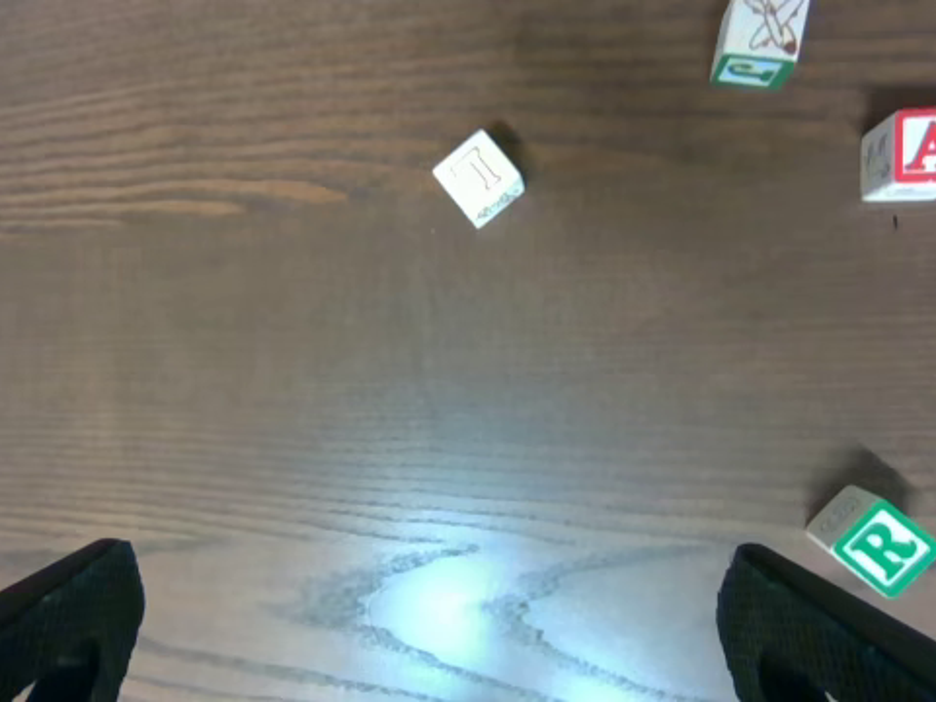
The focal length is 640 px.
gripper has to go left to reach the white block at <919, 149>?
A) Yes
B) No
B) No

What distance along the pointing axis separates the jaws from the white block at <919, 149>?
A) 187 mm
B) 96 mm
A) 187 mm

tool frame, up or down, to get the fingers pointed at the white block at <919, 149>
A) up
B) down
A) up

